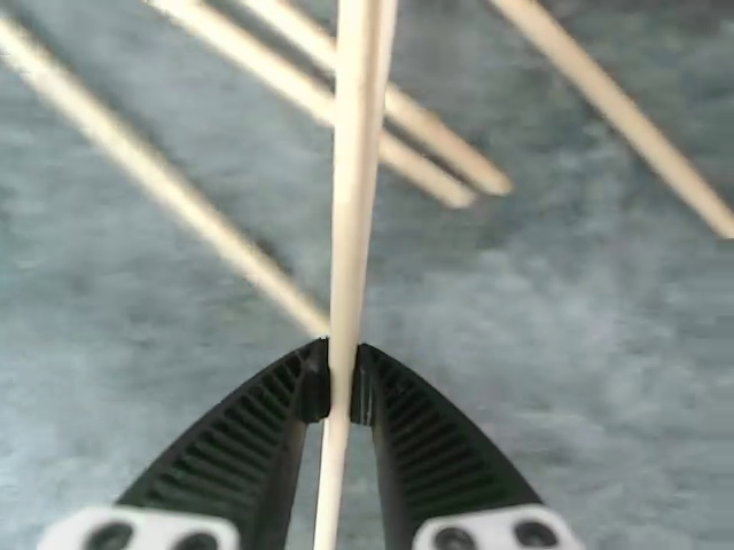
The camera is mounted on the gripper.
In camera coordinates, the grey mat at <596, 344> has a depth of 6.6 in.
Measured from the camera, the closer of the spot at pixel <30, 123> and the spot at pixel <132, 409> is the spot at pixel <30, 123>.
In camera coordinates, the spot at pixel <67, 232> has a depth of 5.9 in.
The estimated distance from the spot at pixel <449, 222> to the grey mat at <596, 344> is 2.6 in.
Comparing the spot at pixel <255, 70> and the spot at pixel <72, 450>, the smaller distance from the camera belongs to the spot at pixel <255, 70>.
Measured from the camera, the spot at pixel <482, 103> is 5.2 in away.
